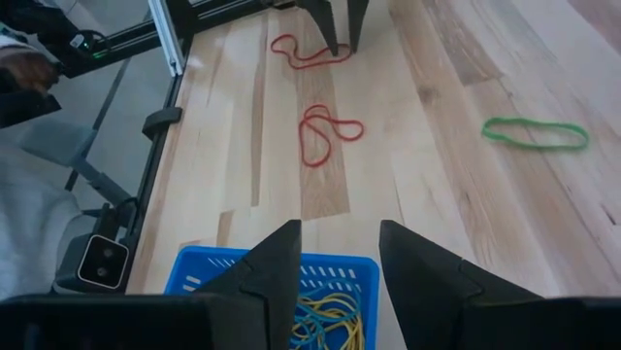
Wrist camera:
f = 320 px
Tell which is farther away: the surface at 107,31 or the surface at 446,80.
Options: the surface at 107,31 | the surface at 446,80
the surface at 107,31
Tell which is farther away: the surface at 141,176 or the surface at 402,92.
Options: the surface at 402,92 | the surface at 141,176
the surface at 141,176
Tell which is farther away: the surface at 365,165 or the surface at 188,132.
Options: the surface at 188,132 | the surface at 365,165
the surface at 188,132
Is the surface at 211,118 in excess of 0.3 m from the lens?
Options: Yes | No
Yes
